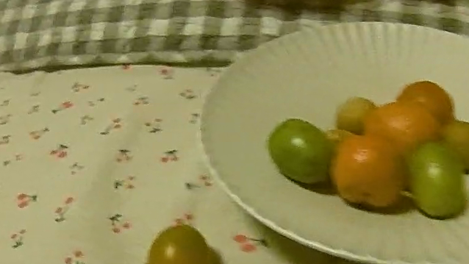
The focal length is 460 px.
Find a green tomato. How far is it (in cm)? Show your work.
Position in the image: (300, 149)
Edges: (267, 145), (331, 157)
Size in the image = √((331 - 267)² + (157 - 145)²) = 65 px
Real size ≈ 3.2 cm
Depth = focal length × real size / size in the image = 460 × 3.2 / 65 = 22.6 cm
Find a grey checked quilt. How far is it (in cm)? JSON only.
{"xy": [107, 0], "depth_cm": 38.0}
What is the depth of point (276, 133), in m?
0.217
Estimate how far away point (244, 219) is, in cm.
23.3
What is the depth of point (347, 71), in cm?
28.6
